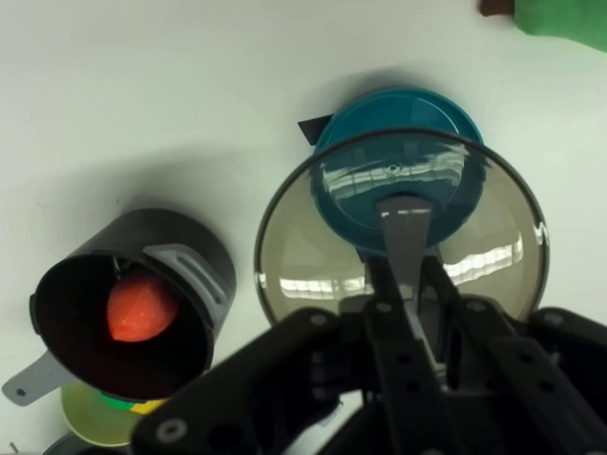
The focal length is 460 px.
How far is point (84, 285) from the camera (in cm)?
33.5
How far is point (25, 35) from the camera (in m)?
0.30
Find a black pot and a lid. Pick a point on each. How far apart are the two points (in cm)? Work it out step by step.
Black pot: pixel (156, 241), depth ≈ 28.4 cm
Lid: pixel (490, 245), depth ≈ 17.4 cm
Gap across the image ≈ 16.3 cm
Depth gap = 28.4 − 17.4 = 11.0 cm
Total distance = √(gap across the image² + depth gap²) = √(16.3² + 11.0²) = 19.7 cm
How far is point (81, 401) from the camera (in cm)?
34.3
